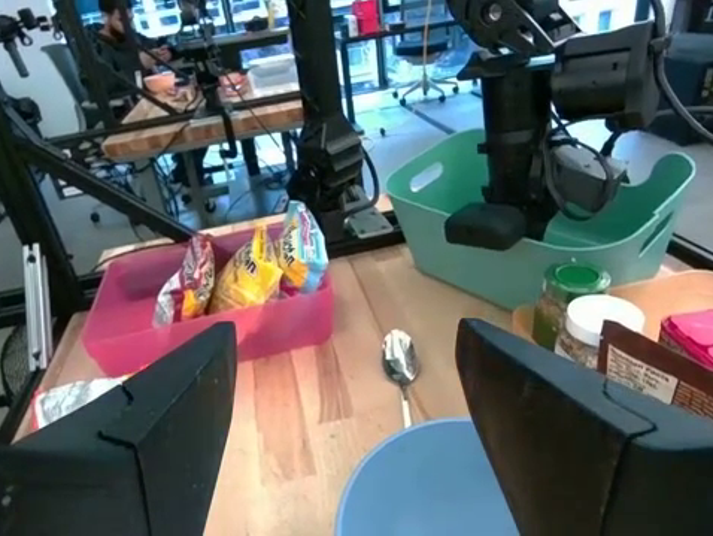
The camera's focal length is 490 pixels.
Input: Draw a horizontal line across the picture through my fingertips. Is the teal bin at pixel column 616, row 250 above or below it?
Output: Above.
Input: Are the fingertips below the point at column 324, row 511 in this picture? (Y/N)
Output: N.
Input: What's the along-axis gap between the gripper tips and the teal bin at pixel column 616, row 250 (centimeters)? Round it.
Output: 27 centimeters.
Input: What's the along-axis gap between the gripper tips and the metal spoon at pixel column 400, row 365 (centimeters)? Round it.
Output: 29 centimeters.
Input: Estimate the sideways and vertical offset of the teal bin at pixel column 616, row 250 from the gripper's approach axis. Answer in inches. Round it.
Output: 9 inches right; 3 inches down.
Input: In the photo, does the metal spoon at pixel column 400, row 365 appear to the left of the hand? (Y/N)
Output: N.
